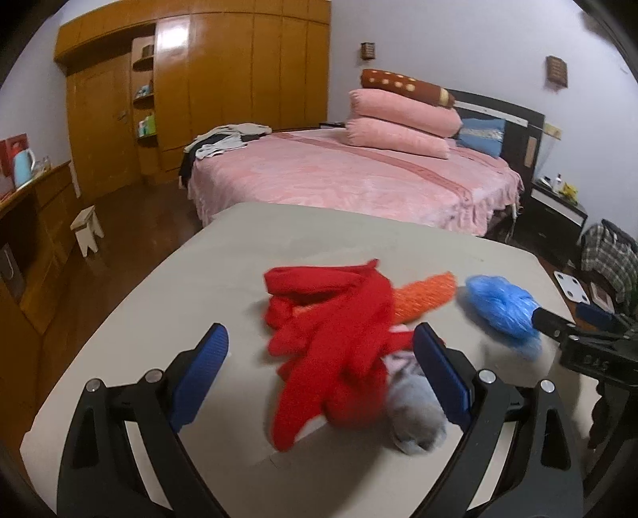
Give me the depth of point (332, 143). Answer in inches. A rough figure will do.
50

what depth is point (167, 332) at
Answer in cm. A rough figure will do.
19

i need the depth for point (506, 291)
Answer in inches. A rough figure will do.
7

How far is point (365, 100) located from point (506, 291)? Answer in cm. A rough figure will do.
123

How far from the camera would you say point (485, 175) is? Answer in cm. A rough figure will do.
106

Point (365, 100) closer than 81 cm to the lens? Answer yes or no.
No

